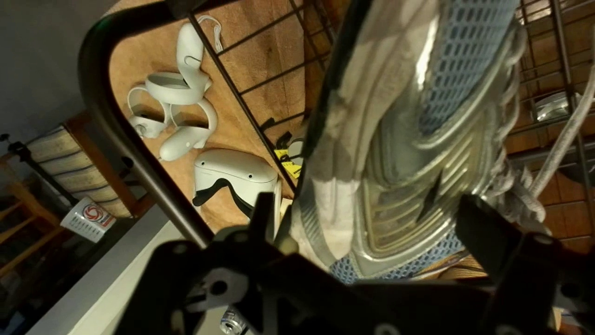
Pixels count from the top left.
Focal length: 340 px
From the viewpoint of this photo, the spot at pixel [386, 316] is 7.3cm away.
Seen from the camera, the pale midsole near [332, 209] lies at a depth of 16.4cm.
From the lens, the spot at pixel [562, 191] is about 52.3cm away.
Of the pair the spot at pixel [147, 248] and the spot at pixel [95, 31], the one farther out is the spot at pixel [147, 248].
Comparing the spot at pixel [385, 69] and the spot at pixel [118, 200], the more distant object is the spot at pixel [118, 200].
